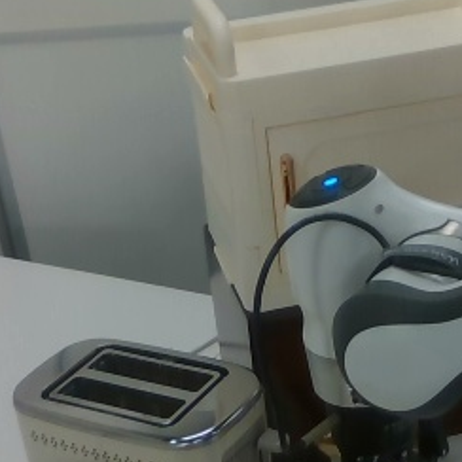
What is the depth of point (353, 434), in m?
0.93
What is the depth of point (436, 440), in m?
1.02
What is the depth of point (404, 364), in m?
0.74
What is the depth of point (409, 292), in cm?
74.8
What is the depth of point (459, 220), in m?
0.82
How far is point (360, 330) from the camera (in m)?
0.75
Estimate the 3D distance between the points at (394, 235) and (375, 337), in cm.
11.3
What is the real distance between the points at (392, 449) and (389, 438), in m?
0.01
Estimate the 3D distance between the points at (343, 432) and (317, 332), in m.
0.10
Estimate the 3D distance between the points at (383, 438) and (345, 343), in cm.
18.4
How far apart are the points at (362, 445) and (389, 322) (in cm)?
21.5
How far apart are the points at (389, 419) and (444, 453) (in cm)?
13.0
